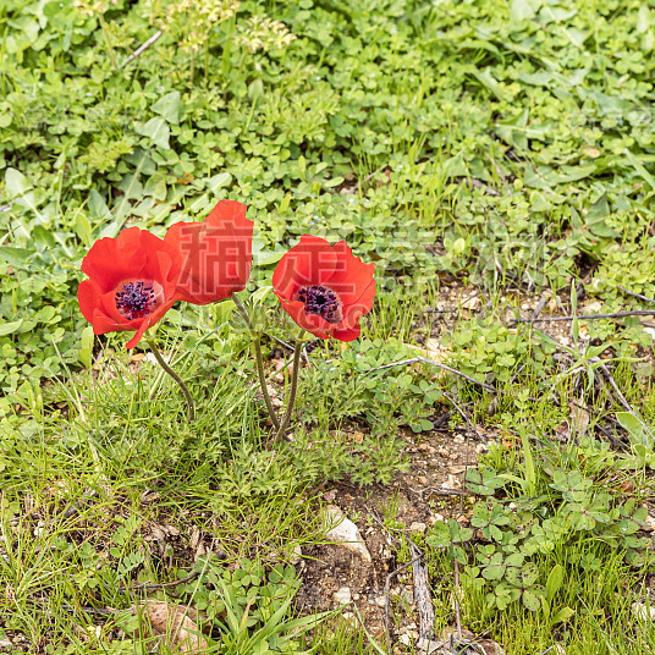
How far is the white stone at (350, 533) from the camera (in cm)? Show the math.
Edge pixels: (324, 512), (371, 559)
Real span ≈ 19.2 cm
Apparent span = √((371 - 324)² + (559 - 512)²) = 66 px
Focal length ≈ 840 px
Depth = focal length · real span / apparent span = 840 · 19.2 / 66 = 244.4 cm
